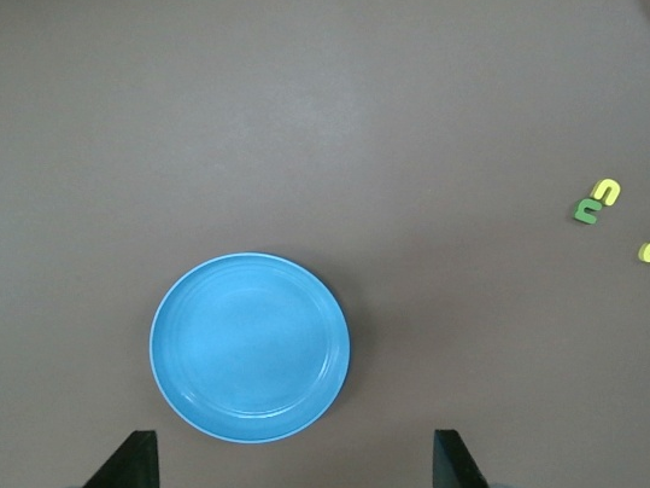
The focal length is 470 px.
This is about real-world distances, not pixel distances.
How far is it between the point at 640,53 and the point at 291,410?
0.507 m

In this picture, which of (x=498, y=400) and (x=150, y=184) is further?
(x=498, y=400)

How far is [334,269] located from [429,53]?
232 mm

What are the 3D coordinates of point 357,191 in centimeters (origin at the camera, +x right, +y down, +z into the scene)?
(3.3, -5.2, 47.3)

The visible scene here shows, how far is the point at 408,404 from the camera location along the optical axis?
500 millimetres

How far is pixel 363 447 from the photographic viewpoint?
0.503 metres

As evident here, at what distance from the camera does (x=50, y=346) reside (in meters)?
0.476

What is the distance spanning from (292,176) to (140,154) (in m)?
0.150

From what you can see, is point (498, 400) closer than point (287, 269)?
No

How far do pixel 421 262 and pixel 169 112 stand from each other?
291 millimetres

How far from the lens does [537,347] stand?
19.69 inches

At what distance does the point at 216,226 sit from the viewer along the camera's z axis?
47.1 cm

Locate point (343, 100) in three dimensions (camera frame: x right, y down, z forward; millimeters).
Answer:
(18, -140, 463)

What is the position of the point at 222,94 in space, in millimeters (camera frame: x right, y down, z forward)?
(-99, -144, 457)

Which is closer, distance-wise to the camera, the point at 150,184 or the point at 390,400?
the point at 150,184

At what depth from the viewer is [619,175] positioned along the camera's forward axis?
48.4 cm

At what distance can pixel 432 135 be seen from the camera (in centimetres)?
47.1

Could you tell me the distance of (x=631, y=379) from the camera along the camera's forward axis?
50.9 cm

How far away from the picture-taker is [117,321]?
476 mm

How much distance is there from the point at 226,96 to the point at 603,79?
377mm

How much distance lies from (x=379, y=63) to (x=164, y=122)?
216 mm
